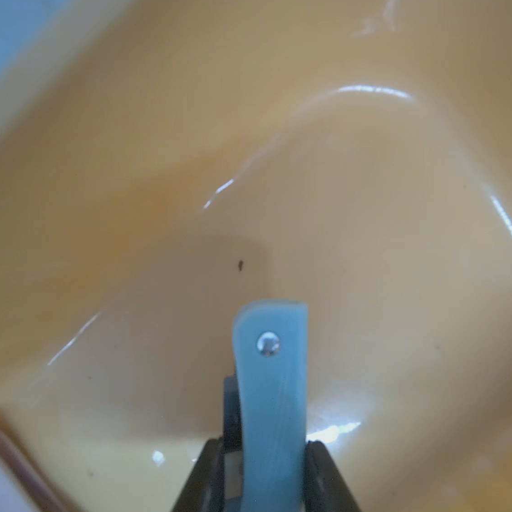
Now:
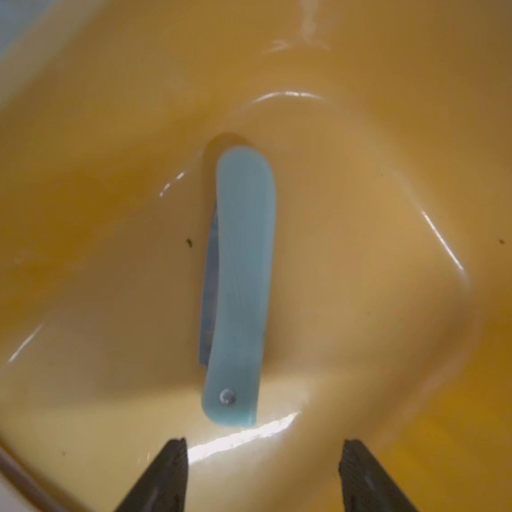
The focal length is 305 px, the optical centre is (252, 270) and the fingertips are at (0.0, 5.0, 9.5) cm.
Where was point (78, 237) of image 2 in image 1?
[119, 248]
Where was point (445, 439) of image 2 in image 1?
out of view
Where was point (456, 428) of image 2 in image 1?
out of view
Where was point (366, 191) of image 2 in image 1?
[446, 205]
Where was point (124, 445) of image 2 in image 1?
[152, 473]
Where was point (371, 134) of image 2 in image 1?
[458, 138]
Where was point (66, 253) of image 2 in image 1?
[106, 264]
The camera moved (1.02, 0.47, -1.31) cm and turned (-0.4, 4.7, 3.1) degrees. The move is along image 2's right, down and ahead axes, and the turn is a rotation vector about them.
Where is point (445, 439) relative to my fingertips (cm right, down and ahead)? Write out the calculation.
Same point in image 1: out of view, so can't triangulate
Depth ≈ 12.1 cm
Right of the camera ≈ 7.7 cm
Down from the camera ≈ 6.3 cm
Offset = (right, down, depth) - fingertips = (7.7, 6.3, 12.1) - (0.0, 5.0, 9.5) = (7.7, 1.3, 2.6) cm
If I closed now, would that point be between the fingertips? no
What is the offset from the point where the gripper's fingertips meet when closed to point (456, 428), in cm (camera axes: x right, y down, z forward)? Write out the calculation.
Same point in image 1: out of view, so can't triangulate
Depth ≈ 12.1 cm
Right of the camera ≈ 8.1 cm
Down from the camera ≈ 5.9 cm
Offset = (right, down, depth) - fingertips = (8.1, 5.9, 12.1) - (0.0, 5.0, 9.5) = (8.1, 0.9, 2.6) cm
If I closed now, would that point be between the fingertips? no
